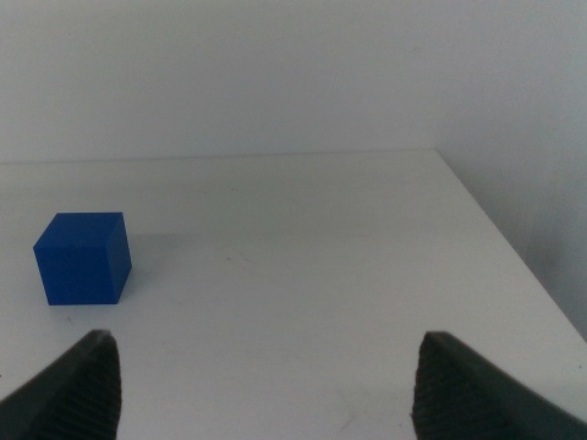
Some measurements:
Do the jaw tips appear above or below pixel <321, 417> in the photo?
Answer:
The jaw tips appear above pixel <321, 417> in the photo.
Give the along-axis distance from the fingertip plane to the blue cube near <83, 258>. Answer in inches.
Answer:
10.1 in forward.
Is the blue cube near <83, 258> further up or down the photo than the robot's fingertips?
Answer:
In the photo, the blue cube near <83, 258> appears further up.
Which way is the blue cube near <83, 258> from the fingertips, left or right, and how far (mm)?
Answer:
Should be 118 mm left.
